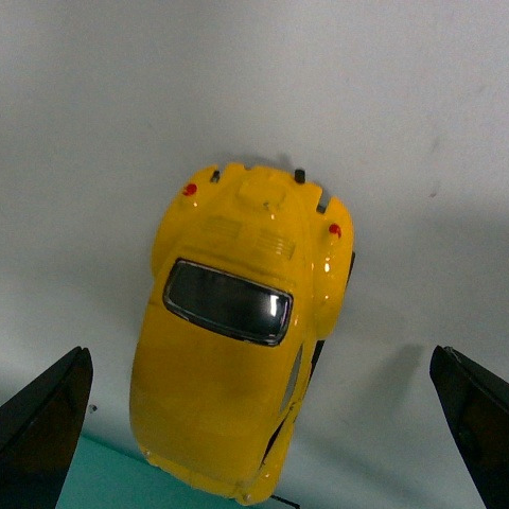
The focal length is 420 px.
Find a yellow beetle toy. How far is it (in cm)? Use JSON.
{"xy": [239, 329], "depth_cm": 7.9}
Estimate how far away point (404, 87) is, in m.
0.083
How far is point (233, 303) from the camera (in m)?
0.080
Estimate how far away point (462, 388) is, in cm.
9.0
